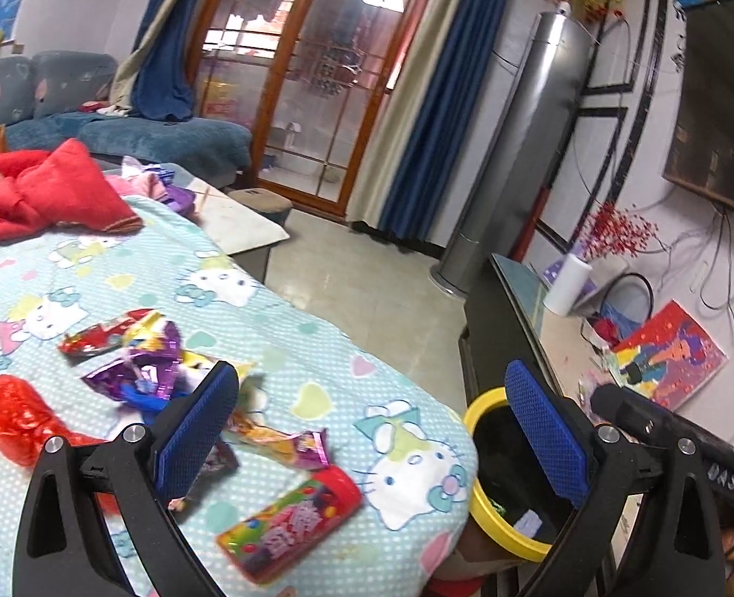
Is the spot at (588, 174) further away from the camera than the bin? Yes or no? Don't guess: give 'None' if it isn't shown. yes
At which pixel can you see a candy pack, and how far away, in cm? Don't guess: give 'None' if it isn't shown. (291, 520), 14.8 cm
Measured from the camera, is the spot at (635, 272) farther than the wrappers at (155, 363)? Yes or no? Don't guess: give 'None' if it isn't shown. yes
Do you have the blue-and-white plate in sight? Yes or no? no
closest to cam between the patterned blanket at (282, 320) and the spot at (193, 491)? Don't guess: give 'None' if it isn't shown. Going with the spot at (193, 491).
